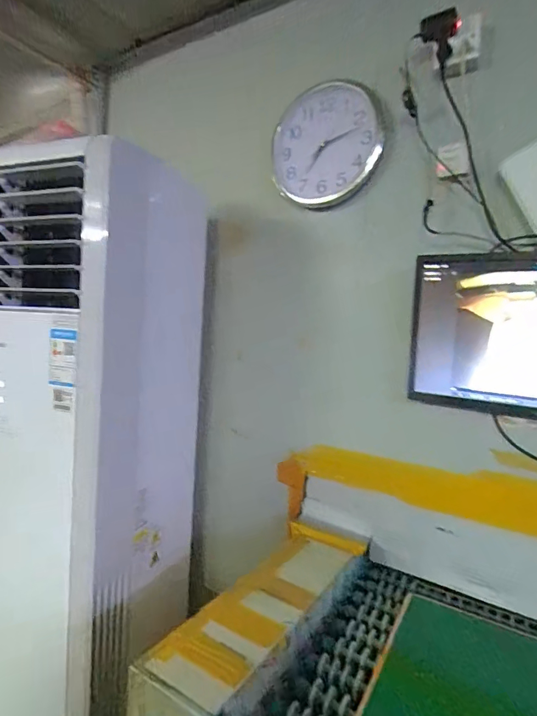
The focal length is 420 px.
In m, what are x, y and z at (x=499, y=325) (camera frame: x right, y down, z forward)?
(0.431, -0.060, 0.773)

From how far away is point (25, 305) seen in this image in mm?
862

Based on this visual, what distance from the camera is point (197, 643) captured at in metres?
0.622

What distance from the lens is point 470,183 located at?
81.4 centimetres

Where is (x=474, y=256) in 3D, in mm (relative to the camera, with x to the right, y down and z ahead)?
(383, -190, 774)

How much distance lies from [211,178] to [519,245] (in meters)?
0.880

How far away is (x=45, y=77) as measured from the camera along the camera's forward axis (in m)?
1.375

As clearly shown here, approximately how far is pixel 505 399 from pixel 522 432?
0.286 feet

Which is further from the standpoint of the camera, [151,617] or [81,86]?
[81,86]

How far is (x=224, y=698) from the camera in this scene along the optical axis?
0.536 metres

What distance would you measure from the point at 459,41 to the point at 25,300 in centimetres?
97.9

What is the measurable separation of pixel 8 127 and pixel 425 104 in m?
1.646

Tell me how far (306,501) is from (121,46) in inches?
53.19

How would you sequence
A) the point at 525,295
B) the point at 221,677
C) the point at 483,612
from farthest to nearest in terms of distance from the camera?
the point at 483,612, the point at 525,295, the point at 221,677

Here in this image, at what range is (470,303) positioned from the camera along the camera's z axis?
0.793 metres

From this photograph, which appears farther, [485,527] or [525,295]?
[485,527]

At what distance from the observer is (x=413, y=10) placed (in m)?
0.851

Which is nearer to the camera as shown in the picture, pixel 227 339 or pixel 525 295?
pixel 525 295

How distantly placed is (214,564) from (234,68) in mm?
1327

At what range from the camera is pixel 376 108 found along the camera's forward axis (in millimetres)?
894

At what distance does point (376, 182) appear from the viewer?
0.944 meters

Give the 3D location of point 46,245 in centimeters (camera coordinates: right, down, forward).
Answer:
(-44.3, -22.5, 82.8)

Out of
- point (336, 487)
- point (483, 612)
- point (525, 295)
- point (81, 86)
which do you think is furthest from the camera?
point (81, 86)
